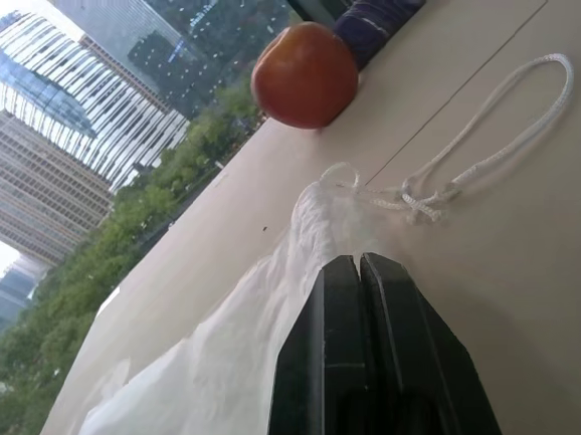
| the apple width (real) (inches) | 3 |
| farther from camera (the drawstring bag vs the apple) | apple |
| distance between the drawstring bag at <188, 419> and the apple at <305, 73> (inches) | 10 |
